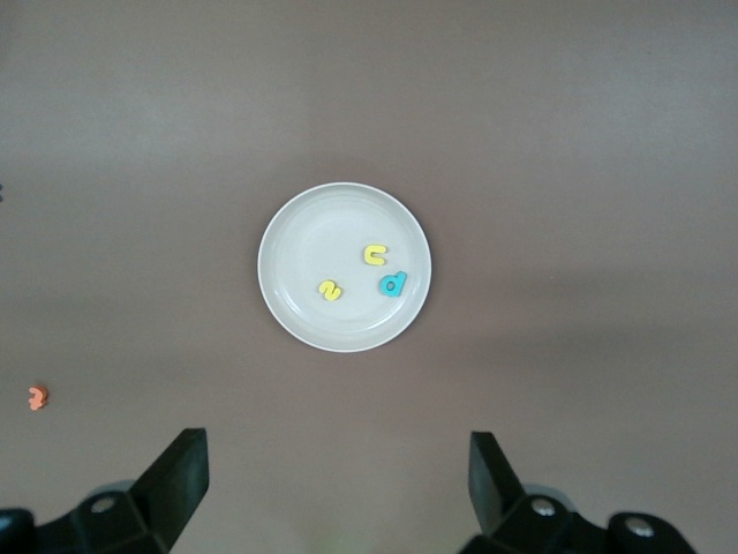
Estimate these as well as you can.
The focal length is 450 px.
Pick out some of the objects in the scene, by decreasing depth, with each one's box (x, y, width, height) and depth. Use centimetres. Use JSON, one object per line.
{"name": "yellow letter", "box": [318, 280, 24, 21], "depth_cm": 53.4}
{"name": "blue letter d", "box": [379, 271, 28, 26], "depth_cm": 53.4}
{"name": "white plate", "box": [258, 182, 173, 170], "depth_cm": 53.1}
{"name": "yellow letter", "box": [363, 245, 24, 20], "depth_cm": 52.7}

